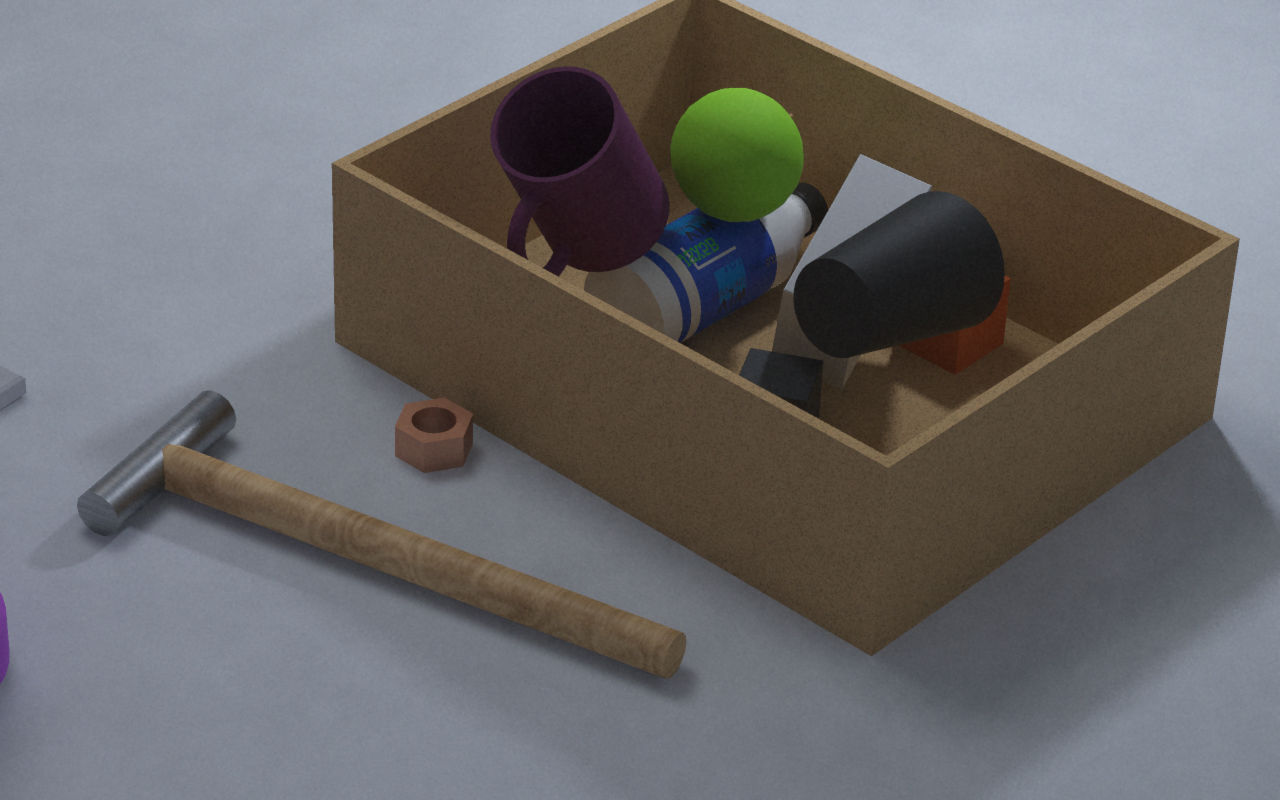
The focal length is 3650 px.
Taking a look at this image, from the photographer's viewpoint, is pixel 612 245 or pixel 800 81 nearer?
pixel 612 245

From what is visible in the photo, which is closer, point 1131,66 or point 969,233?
point 969,233

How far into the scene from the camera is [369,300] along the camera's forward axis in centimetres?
204.8

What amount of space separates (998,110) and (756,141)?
335 millimetres

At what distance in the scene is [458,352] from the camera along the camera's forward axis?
6.594 ft

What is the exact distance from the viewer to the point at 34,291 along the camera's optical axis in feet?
6.955

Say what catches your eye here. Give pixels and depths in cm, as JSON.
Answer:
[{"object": "nut", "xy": [434, 435], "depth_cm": 198.2}, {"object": "bottle", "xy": [710, 266], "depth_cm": 206.5}]

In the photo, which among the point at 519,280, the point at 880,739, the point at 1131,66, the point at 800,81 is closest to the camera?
the point at 880,739

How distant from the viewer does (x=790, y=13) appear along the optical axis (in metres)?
2.420

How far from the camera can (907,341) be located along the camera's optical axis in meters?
1.924

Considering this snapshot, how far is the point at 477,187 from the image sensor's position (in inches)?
83.27

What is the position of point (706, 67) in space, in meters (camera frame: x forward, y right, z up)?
(2.216, 0.040, 0.202)

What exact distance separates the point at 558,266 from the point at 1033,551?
308 mm

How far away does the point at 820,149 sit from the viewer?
2176 millimetres

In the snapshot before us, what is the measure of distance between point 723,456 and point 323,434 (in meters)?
0.252

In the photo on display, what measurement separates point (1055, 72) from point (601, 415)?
558mm

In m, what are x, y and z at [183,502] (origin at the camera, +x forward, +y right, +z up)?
(1.959, -0.245, -0.055)

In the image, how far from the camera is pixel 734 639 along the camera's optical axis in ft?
6.164
